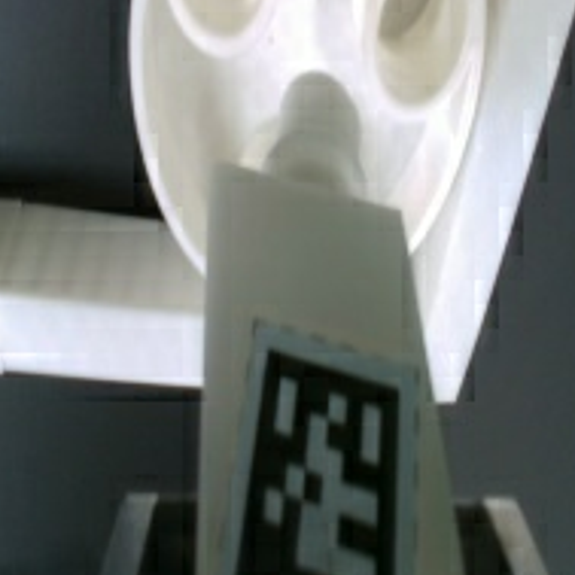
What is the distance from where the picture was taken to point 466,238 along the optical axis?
0.527 feet

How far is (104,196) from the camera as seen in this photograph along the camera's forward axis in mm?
182

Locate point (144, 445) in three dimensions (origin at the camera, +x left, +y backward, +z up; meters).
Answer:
(0.070, -0.235, -0.043)

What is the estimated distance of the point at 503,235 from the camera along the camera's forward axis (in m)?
0.16

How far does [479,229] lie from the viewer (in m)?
0.16

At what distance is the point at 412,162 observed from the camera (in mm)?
166

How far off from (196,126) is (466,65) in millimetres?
83

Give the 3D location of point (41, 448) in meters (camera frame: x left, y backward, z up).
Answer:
(0.118, -0.231, -0.043)

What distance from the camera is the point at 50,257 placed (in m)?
0.17

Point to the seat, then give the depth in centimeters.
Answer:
(244, 77), 15.8 centimeters

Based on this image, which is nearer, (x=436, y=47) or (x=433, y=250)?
(x=436, y=47)

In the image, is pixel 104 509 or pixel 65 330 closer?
pixel 65 330

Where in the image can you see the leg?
(317,126)

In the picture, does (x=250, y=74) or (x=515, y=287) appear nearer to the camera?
(x=250, y=74)

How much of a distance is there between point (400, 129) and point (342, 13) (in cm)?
3.1

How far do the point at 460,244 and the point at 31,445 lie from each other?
19.9cm

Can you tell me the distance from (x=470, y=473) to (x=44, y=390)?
0.21m

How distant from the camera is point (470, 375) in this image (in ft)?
0.76

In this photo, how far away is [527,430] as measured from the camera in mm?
249
